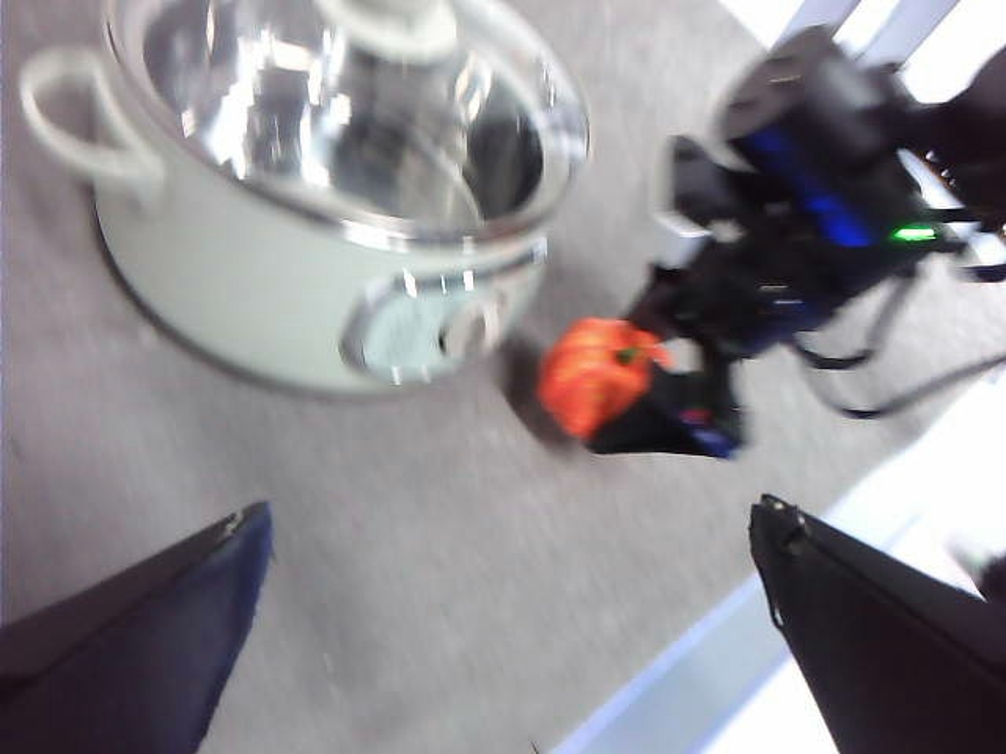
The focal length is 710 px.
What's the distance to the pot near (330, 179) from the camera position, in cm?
Approximately 48.8 cm.

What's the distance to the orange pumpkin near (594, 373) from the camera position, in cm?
Approximately 39.4 cm.

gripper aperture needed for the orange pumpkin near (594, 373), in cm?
Approximately 7.0 cm.

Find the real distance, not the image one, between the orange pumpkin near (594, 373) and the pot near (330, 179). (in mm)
Approximately 235 mm.

